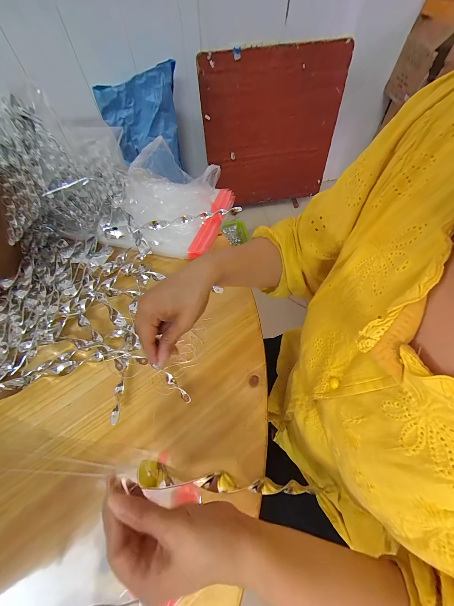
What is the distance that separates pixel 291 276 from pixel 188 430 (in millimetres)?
262

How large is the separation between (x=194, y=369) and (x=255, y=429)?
0.120m

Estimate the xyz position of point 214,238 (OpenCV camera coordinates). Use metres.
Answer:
(-0.027, -0.140, 0.526)

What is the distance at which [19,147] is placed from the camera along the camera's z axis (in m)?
0.463

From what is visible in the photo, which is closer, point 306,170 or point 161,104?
point 161,104

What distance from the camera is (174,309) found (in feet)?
0.837

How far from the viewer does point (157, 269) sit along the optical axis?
499 millimetres

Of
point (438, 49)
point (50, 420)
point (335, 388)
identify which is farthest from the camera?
point (438, 49)

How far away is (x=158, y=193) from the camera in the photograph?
47.3 cm

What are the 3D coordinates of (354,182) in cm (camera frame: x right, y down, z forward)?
(13.1, -12.4, 24.9)

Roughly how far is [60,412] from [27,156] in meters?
0.462

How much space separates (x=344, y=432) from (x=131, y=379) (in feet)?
0.963

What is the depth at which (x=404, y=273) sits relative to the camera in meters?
0.177

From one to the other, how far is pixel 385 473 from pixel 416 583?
0.111m

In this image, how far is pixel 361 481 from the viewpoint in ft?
0.701

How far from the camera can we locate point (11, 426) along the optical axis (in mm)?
346

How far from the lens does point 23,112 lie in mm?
484

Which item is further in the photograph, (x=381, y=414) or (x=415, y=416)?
(x=381, y=414)

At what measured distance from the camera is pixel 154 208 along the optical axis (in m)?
0.498

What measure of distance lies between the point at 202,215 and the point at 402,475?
50.5cm

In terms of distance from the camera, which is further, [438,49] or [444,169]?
[438,49]

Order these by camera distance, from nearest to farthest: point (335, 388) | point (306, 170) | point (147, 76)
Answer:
point (335, 388), point (147, 76), point (306, 170)

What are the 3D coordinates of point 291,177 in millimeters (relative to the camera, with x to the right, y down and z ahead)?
(441, -859, 1661)
